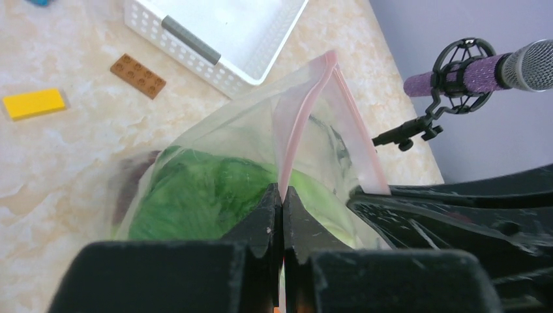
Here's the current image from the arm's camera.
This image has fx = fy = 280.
Input: Quick one: depth of pixel (85,32)?
Output: ~37.1 centimeters
Input: I'm checking: pixel (60,115) further than 60 centimeters from the camera?
Output: no
Input: Is pixel (42,134) more distant from the camera than 10 centimeters?
Output: yes
Input: So is pixel (34,254) further from the camera than 20 centimeters, would you say?
Output: yes
Input: How much is the distance from pixel (85,32) to pixel (42,134)?
Output: ~14.9 centimeters
Input: What is the distance between the camera and pixel (514,212)?
Output: ~14.0 centimeters
